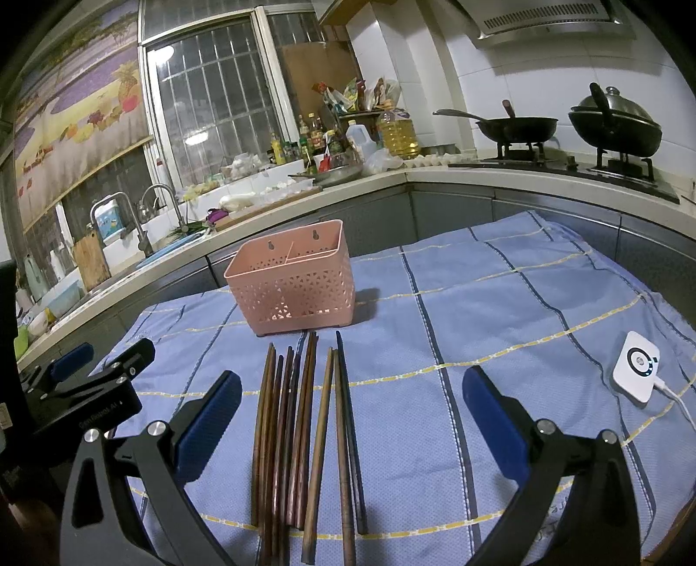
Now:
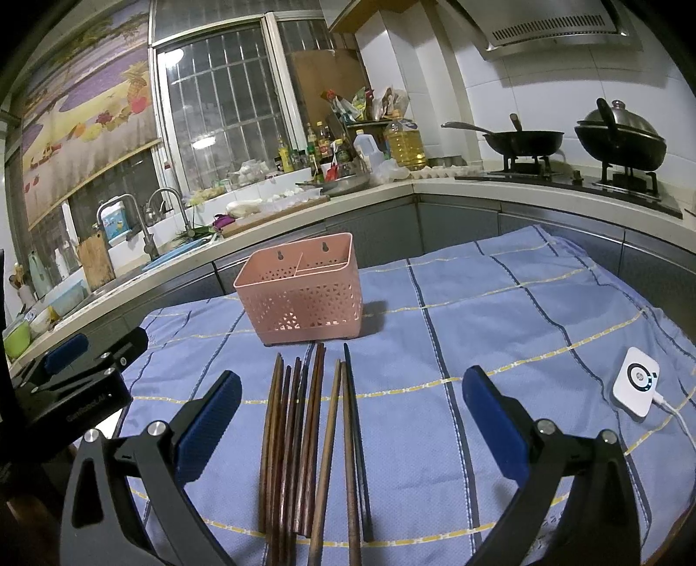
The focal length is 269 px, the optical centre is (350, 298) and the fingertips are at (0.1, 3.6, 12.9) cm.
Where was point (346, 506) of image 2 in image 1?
[339, 497]
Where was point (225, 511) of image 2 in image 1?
[218, 505]
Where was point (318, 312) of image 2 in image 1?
[309, 301]
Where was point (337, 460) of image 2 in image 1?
[330, 451]
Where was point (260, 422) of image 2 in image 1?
[253, 413]
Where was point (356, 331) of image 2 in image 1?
[347, 319]
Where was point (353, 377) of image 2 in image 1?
[346, 365]
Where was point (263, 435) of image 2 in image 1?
[256, 426]
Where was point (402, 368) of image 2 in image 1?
[395, 355]
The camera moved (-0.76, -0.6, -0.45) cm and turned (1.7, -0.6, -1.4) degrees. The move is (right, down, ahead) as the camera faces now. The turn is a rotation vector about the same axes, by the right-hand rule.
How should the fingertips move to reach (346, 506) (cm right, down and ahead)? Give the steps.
Match in image 1: (339, 497)
Lens distortion: too large to triangulate
Depth by eye ≈ 16.9 cm
Right of the camera ≈ -0.3 cm
Down from the camera ≈ 16.7 cm
Offset = (right, down, depth) - fingertips = (-0.3, 16.7, 16.9) - (0.1, 3.6, 12.9) = (-0.4, 13.1, 4.0) cm
Is that point where the fingertips would close? no
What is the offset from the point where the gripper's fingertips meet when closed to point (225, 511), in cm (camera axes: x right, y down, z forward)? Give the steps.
Match in image 1: (218, 505)
Lens distortion: too large to triangulate
Depth by eye ≈ 16.8 cm
Right of the camera ≈ -11.5 cm
Down from the camera ≈ 19.6 cm
Offset = (right, down, depth) - fingertips = (-11.5, 19.6, 16.8) - (0.1, 3.6, 12.9) = (-11.6, 16.0, 3.9) cm
Is that point where the fingertips would close? no
